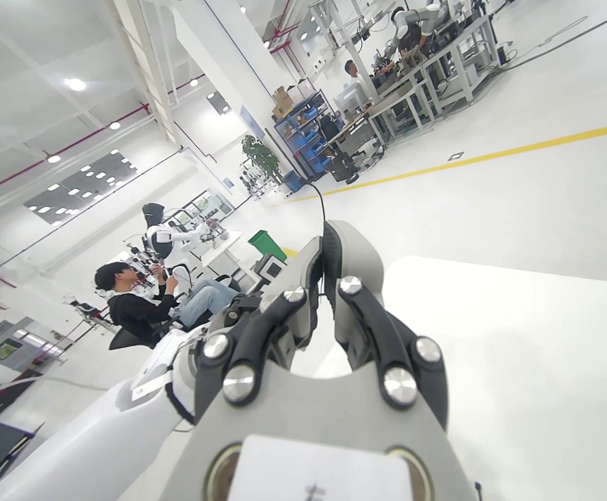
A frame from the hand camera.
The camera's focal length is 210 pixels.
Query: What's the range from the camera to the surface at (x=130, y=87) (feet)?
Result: 15.3ft
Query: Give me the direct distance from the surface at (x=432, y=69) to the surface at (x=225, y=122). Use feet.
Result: 17.3ft
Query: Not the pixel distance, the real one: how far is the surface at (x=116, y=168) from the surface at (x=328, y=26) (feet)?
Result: 18.2ft
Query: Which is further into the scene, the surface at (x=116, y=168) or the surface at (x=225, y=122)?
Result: the surface at (x=225, y=122)
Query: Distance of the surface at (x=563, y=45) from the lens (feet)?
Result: 8.4ft
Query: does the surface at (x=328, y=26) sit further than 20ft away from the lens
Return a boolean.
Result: false
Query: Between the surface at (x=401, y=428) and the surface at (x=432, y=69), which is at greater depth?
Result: the surface at (x=432, y=69)
